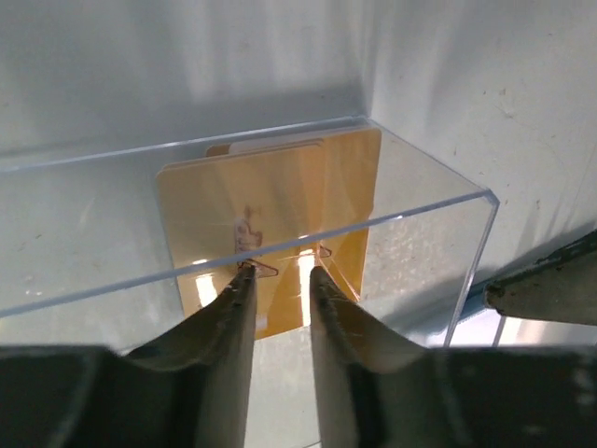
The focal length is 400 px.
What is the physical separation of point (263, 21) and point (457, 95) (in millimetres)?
85

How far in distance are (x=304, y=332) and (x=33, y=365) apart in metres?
0.18

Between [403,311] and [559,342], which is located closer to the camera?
[403,311]

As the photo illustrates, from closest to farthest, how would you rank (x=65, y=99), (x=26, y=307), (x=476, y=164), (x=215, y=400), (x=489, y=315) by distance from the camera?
(x=215, y=400)
(x=65, y=99)
(x=26, y=307)
(x=476, y=164)
(x=489, y=315)

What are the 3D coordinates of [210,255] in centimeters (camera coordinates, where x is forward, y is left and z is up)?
(14.2, 3.1, -1.1)

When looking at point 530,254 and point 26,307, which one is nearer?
point 26,307

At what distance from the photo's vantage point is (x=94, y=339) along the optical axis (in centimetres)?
15.5

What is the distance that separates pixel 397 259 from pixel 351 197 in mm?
66

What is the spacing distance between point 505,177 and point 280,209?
12.4cm

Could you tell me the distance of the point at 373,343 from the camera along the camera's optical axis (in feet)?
0.26

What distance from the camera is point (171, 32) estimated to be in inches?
4.32

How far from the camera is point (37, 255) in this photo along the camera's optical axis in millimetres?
128

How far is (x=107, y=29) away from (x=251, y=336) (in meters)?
0.10

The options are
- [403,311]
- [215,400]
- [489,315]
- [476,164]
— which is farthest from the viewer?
[489,315]

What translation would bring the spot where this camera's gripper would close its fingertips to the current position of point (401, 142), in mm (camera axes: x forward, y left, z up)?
(9, -47, 51)

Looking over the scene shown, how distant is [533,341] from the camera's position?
31.5 centimetres

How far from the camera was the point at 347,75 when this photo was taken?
0.450ft

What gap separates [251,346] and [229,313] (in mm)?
37

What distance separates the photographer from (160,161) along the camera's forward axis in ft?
0.42

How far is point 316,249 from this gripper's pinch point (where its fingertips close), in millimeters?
20

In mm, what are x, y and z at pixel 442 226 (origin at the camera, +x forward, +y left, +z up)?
(202, -71, -1)

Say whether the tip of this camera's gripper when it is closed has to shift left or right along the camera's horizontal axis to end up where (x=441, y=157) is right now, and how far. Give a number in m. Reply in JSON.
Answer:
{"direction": "right", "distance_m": 0.068}

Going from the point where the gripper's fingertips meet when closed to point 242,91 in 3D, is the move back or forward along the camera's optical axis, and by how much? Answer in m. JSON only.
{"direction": "back", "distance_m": 0.023}

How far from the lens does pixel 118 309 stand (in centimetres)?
15.3

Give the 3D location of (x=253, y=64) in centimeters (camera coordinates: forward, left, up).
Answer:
(12.3, 1.4, 4.9)

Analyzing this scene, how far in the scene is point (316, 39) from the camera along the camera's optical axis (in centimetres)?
12.7

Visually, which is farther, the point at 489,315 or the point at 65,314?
the point at 489,315
